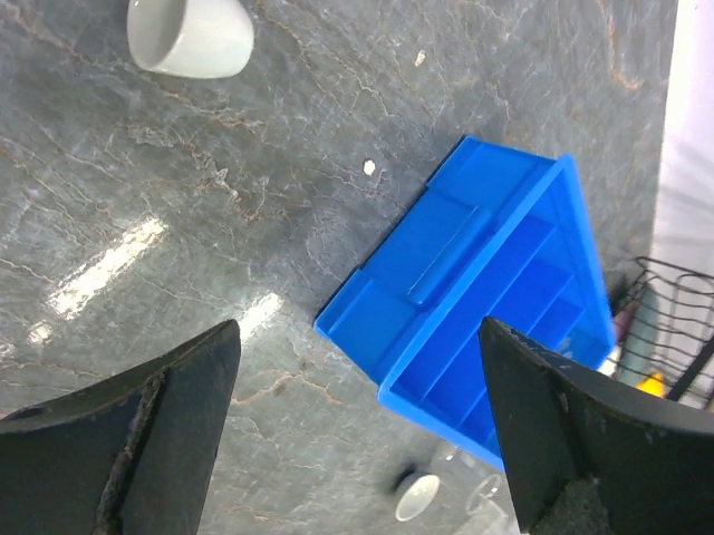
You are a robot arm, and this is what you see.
[request] How far must I translate sideways so my jaws align with the blue tray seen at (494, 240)? [millimeters]
[reply] 83 mm right
[request] Need the left-right offset of the tiny white cup wrt the fingertips. [millimeters]
[reply] 65 mm left
[request] Would a 42 mm advance of the TCP along its approach vector fall short of the tiny white cup?
[reply] Yep
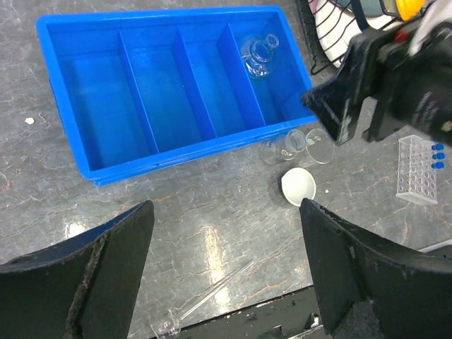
[request] How far must I translate sideways so my jaws align with the white dish seen at (297, 181)? [millimeters]
[reply] 118 mm right
[request] Need the left-right offset of the blue tray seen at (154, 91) wrt the fingertips. [millimeters]
[reply] 113 mm left
[request] Would a 90 mm advance of the TCP along its approach vector fall short of the white dish seen at (297, 181)?
[reply] Yep
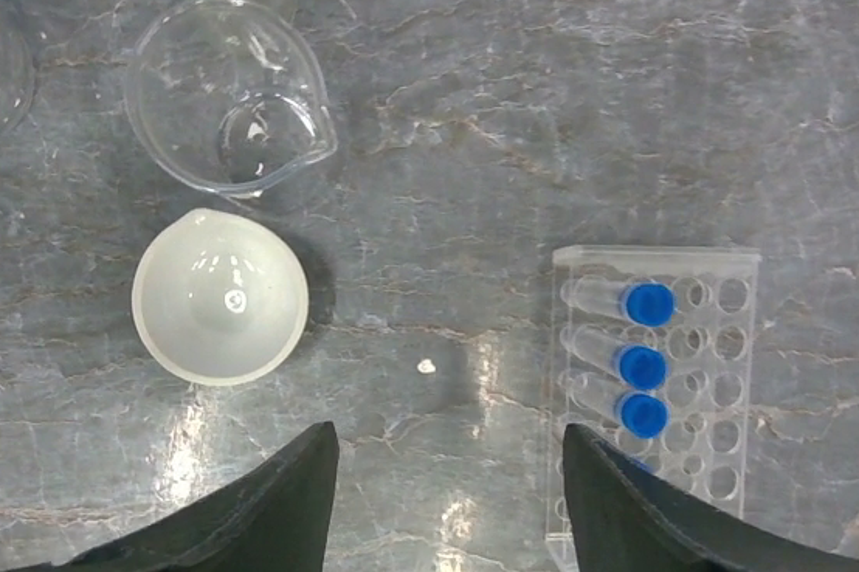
[request] How far must I translate sideways so my jaws align with the white dish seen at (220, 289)? [millimeters]
[reply] 90 mm left
[request] Would a 200 mm advance of the TCP along its approach vector fall short of the white dish?
[reply] Nope
